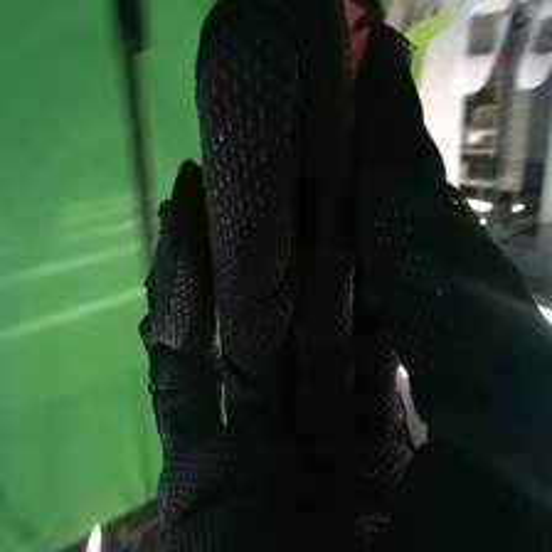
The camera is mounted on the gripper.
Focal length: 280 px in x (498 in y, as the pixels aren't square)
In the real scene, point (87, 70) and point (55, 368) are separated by 25 inches, point to point.
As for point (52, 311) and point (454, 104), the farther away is point (454, 104).
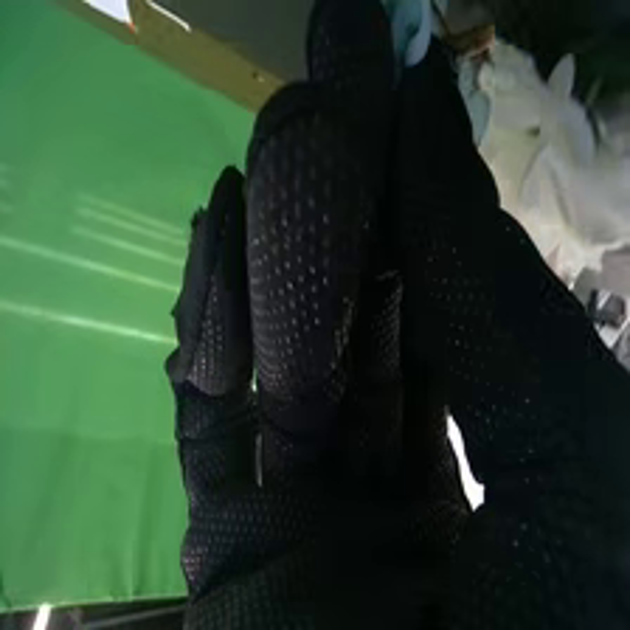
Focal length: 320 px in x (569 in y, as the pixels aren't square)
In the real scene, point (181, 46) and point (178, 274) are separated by 38 inches, point to point.
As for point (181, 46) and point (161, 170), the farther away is point (161, 170).
